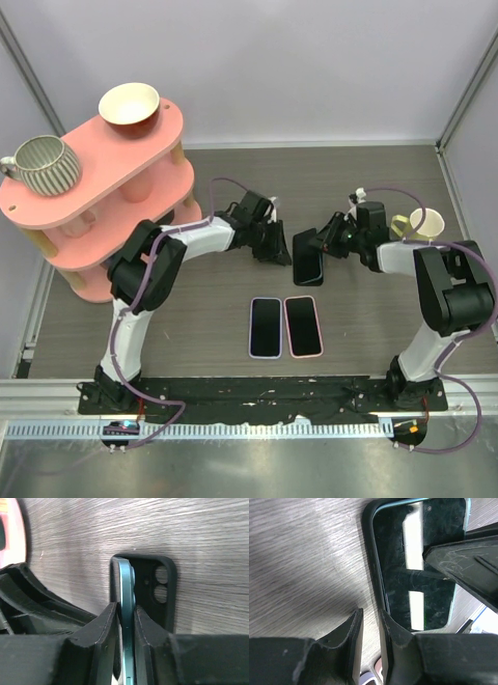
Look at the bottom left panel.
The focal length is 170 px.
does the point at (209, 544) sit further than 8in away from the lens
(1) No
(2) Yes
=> 1
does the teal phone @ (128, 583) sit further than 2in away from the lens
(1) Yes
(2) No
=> 1
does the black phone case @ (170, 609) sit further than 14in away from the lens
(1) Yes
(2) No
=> 2
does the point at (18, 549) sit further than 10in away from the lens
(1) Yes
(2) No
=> 1
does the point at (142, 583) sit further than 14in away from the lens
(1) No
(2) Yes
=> 1
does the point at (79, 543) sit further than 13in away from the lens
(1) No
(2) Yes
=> 1
